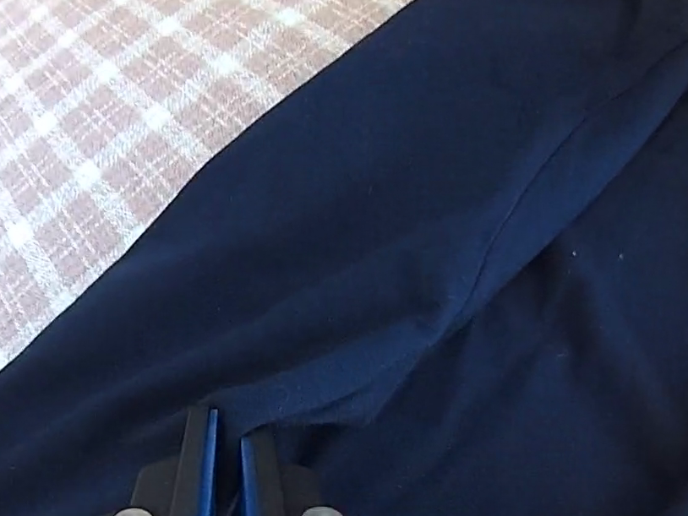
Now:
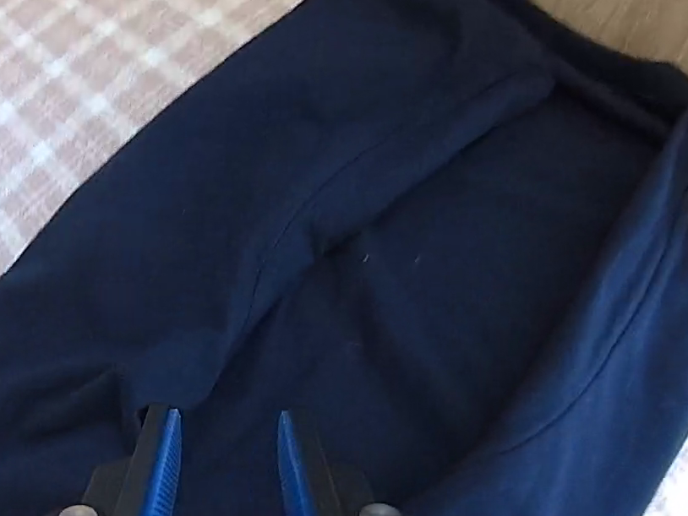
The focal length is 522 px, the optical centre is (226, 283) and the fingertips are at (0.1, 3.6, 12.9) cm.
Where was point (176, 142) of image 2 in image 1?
[343, 108]
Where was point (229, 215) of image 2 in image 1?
[421, 195]
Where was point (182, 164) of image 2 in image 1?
[355, 133]
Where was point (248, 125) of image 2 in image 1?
[427, 94]
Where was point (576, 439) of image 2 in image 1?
out of view
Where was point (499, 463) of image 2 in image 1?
out of view
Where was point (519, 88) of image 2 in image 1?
out of view
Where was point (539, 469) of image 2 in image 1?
out of view
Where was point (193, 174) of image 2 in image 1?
[371, 145]
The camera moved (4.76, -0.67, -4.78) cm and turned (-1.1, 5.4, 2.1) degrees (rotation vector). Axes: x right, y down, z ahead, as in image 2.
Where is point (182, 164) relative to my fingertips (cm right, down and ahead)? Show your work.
Same point in image 1: (355, 133)
Lens distortion: small
With the camera's turn undone = (355, 133) rotated by (1.1, -5.4, -2.1) degrees = (299, 121)
Shift in x = 299 - 182 = 117 px
Pixels from centre = 299 - 226 = 73 px
Depth = (focal length * move right - pixels from centre * move ahead) / shift = (522 * 4.76 - 73 * (-4.78)) / 117 = (2484.72 - (-348.94)) / 117 = 2833.66 / 117 = 24.2 cm
Right of the camera: about -2.1 cm
Down from the camera: about -5.7 cm
Offset = (right, down, depth) - fingertips = (-2.1, -5.7, 24.2) - (0.1, 3.6, 12.9) = (-2.2, -9.3, 11.3) cm
Between the fingers? no
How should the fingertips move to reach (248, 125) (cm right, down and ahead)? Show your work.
Same point in image 1: (427, 94)
Lens distortion: too large to triangulate
Estimated depth: about 23.7 cm
Right of the camera: about 1.0 cm
Down from the camera: about -7.4 cm
Offset = (right, down, depth) - fingertips = (1.0, -7.4, 23.7) - (0.1, 3.6, 12.9) = (0.9, -11.0, 10.8) cm
Between the fingers? no
